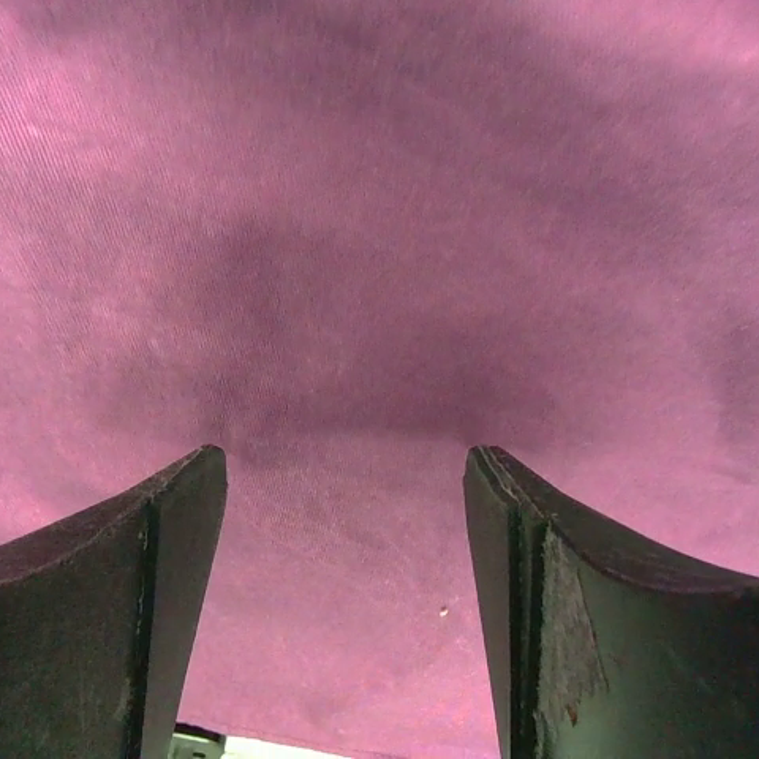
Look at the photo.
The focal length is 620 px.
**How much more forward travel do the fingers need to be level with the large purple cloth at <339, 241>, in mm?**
21

